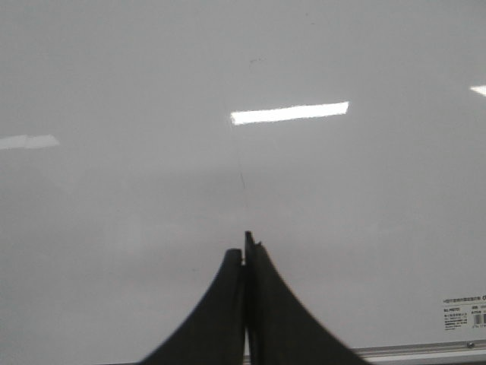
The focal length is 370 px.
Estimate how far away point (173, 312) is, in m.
0.32
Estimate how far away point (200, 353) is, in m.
0.07
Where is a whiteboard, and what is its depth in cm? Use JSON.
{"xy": [115, 227], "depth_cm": 31.4}
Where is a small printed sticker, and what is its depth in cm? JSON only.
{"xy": [462, 312], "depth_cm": 30.7}
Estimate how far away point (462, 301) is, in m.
0.31
